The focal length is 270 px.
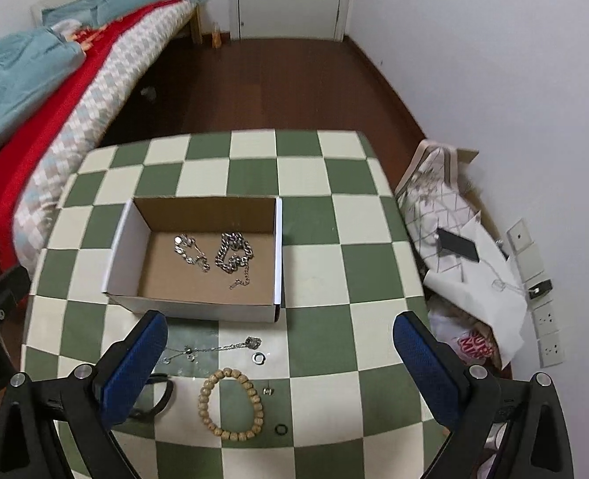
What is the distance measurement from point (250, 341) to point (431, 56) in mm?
1316

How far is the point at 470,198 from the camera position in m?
0.79

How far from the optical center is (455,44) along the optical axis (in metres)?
0.73

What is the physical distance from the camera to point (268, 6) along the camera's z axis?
1546 mm

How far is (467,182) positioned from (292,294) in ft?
2.73

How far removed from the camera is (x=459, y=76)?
77.6 cm

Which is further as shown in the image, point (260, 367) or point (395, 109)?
point (395, 109)

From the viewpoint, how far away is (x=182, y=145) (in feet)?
1.41

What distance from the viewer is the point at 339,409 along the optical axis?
25.3cm

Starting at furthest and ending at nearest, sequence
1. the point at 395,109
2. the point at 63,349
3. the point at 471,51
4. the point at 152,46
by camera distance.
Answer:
the point at 395,109, the point at 152,46, the point at 471,51, the point at 63,349

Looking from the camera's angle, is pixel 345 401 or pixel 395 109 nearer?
pixel 345 401

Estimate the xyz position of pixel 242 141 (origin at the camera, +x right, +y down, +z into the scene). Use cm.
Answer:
(-8.8, -16.9, 44.1)

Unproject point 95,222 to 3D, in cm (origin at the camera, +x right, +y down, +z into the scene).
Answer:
(-30.8, -2.5, 33.9)

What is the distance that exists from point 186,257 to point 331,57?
6.398 feet

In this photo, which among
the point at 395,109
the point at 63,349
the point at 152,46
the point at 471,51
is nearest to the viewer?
the point at 63,349

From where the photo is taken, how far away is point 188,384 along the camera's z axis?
25.2 cm

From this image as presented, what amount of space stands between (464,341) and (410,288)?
0.45 m

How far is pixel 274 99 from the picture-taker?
1.28 meters

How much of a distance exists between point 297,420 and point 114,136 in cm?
141.2

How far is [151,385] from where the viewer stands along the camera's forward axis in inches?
9.59

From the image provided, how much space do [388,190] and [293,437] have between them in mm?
371

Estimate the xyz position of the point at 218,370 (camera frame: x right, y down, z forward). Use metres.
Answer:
(-0.080, 0.141, 0.260)

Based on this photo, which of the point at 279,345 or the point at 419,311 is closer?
the point at 279,345
